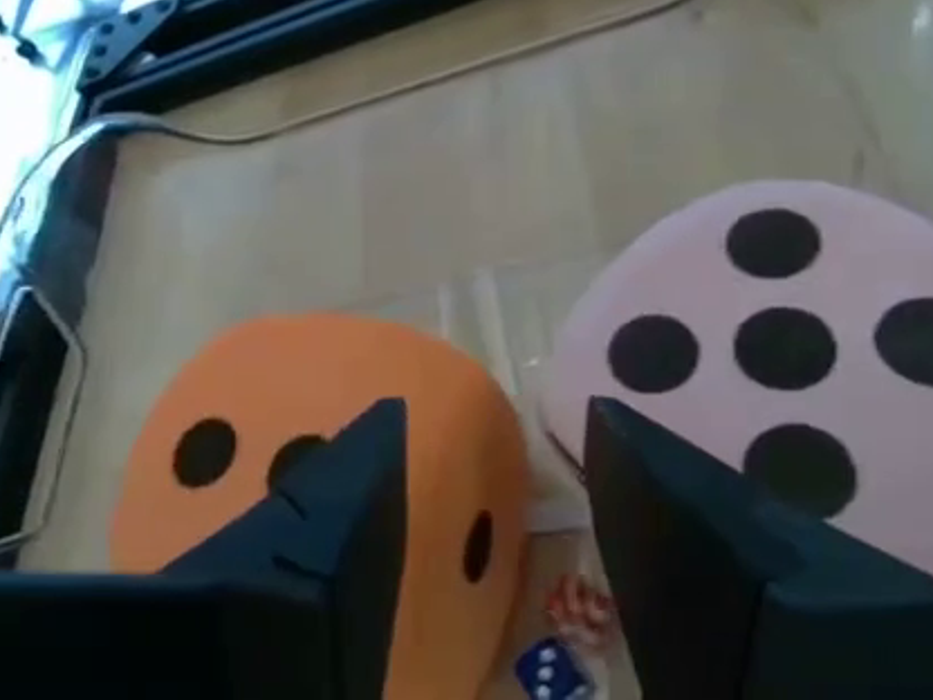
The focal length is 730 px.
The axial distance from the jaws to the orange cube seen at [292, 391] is 37mm.
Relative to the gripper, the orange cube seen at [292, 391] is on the left.
